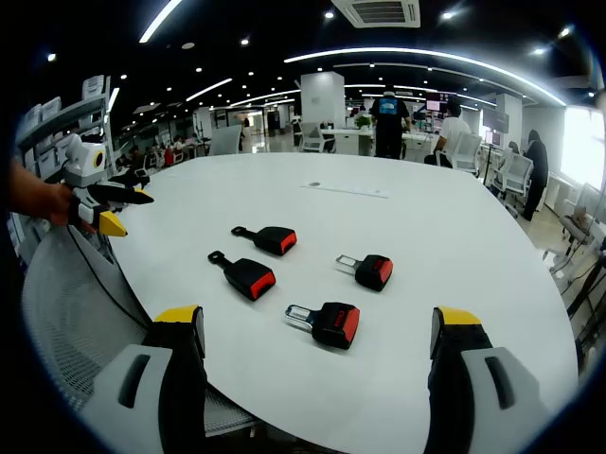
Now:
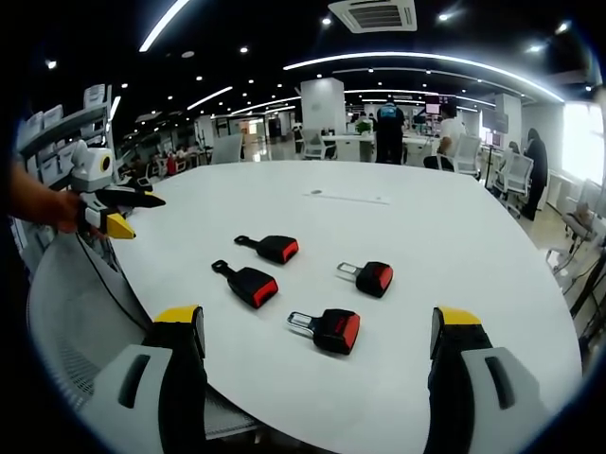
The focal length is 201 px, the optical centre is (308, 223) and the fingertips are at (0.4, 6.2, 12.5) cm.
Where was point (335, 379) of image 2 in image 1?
[333, 375]
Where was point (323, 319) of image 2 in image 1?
[322, 312]
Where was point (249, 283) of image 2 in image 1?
[246, 274]
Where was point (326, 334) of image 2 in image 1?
[325, 328]
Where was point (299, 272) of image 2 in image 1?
[297, 264]
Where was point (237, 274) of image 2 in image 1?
[233, 266]
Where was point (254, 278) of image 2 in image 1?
[251, 270]
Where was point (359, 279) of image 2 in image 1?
[358, 272]
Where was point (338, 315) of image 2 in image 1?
[338, 308]
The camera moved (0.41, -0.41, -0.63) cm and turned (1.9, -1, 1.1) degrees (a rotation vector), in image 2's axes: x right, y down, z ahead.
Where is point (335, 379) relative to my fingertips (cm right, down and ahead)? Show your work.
Same point in image 1: (333, 375)
Lens distortion: too large to triangulate
Depth ~ 16.5 cm
Right of the camera ~ 2.9 cm
Down from the camera ~ 16.7 cm
From the fingertips = (right, down, depth) - fingertips = (2.9, 16.7, 16.5) - (0.4, 6.2, 12.5) = (2.5, 10.5, 4.0) cm
Between the fingers? no
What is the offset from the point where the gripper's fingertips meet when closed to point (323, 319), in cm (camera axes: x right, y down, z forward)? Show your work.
Same point in image 1: (322, 312)
Lens distortion: small
With the camera's turn undone = (322, 312) rotated by (-1.9, 1, -1.1) degrees = (328, 320)
Parallax in x = 328 - 323 = 5 px, too small to triangulate
Depth ~ 21.9 cm
Right of the camera ~ 1.8 cm
Down from the camera ~ 11.4 cm
From the fingertips = (right, down, depth) - fingertips = (1.8, 11.4, 21.9) - (0.4, 6.2, 12.5) = (1.4, 5.2, 9.4) cm
Between the fingers? no
